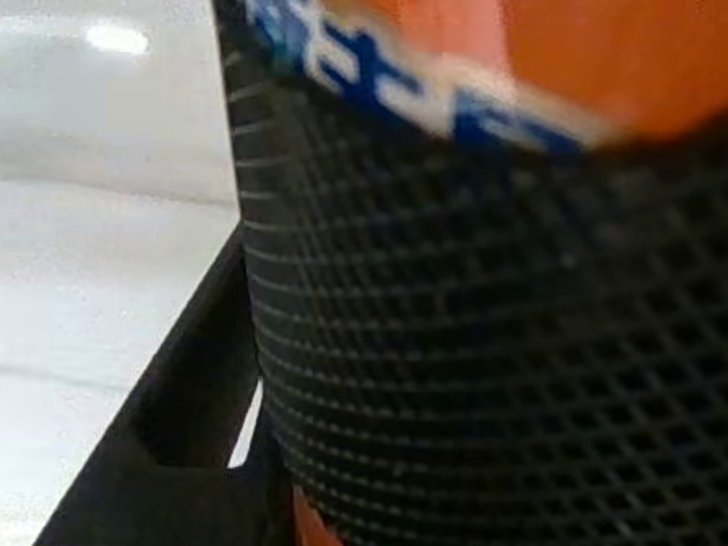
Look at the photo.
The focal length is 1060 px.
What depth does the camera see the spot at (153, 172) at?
42.8 cm

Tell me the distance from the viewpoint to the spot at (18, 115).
41.9 cm

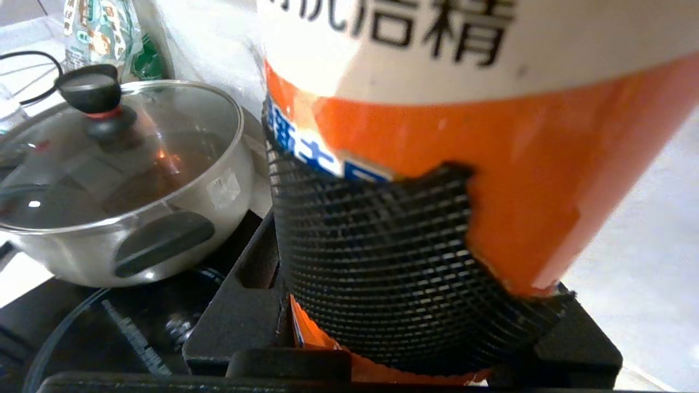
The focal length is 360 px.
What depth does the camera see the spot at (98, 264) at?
31.5 cm

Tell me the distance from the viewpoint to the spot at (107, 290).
38.3 cm

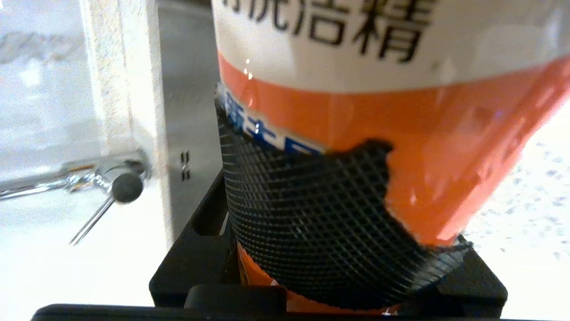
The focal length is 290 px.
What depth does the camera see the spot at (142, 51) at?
41.2 cm

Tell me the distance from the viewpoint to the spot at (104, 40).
42.8 cm

